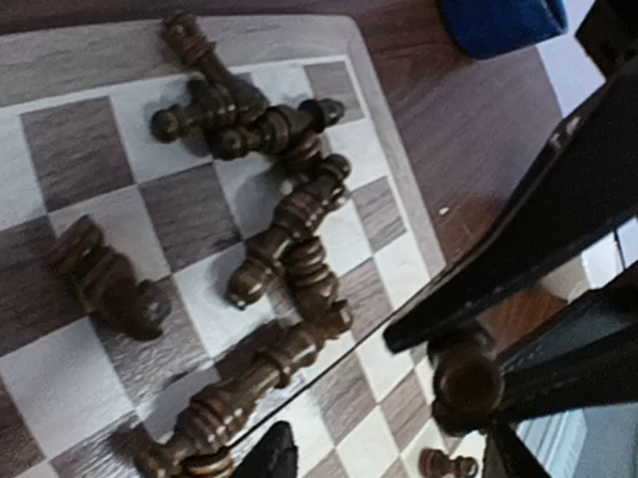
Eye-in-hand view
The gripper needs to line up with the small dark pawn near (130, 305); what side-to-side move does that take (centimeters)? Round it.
left 7 centimeters
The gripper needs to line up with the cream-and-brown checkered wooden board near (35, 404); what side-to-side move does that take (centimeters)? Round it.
left 9 centimeters
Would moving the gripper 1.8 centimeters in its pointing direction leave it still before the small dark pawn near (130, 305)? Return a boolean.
true
